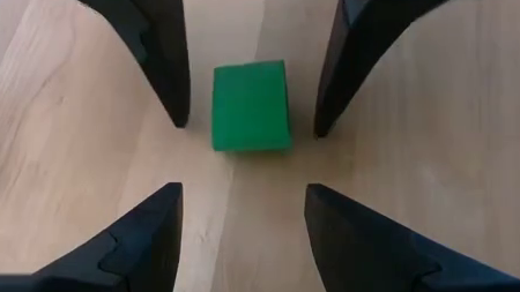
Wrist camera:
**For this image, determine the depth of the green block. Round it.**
roughly 14cm

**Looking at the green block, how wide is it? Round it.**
roughly 3cm

